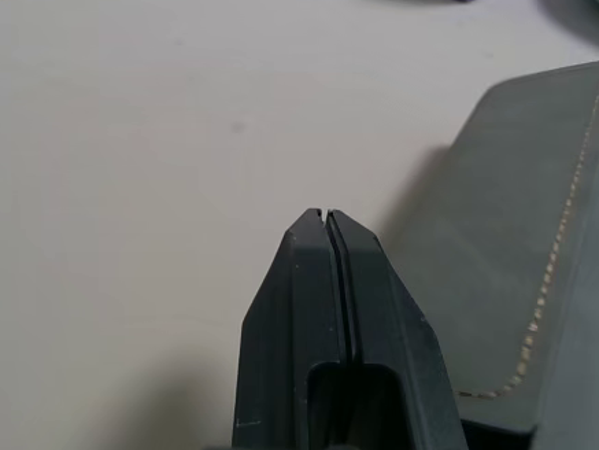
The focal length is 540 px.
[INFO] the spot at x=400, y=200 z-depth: 21.0 cm
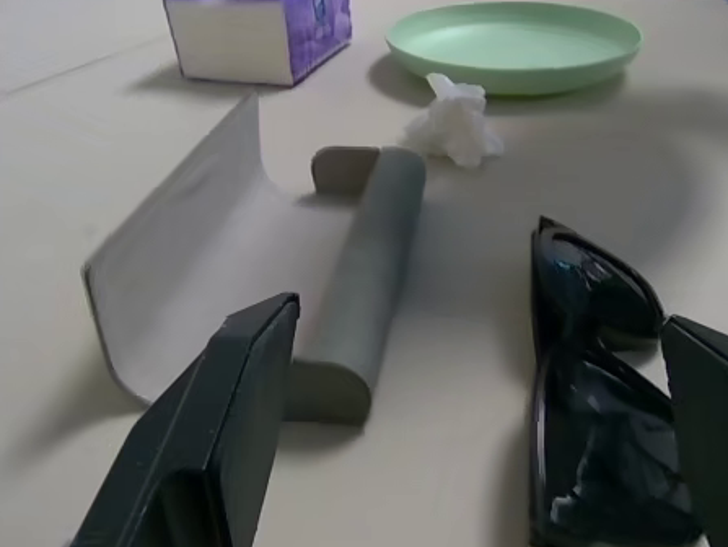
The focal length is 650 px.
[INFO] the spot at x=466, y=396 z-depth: 20.8 cm
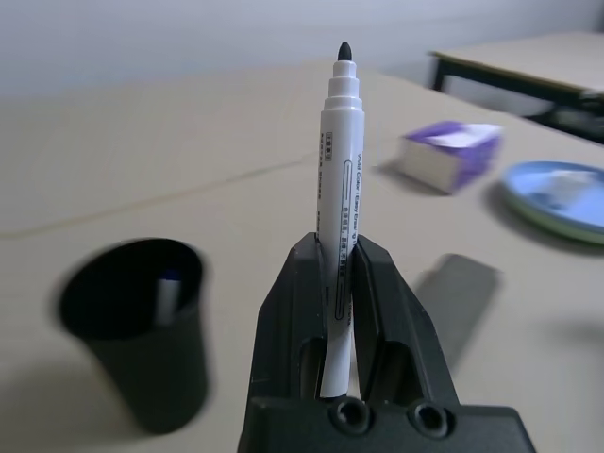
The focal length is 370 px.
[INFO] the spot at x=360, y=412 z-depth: 6.0 cm
